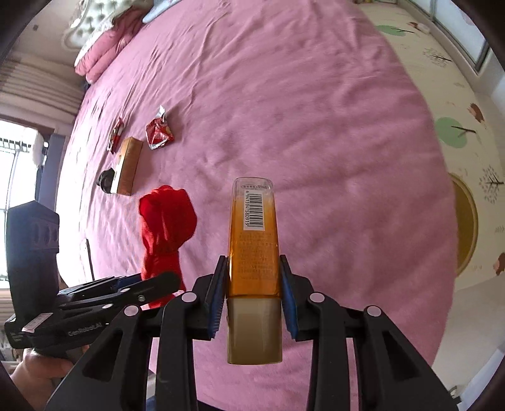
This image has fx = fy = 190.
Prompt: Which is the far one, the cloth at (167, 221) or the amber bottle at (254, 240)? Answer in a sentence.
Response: I'd go with the cloth.

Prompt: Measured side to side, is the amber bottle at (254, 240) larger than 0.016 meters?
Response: Yes.

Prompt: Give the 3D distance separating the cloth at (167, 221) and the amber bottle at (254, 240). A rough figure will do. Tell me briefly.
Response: Around 0.07 meters, point to point.

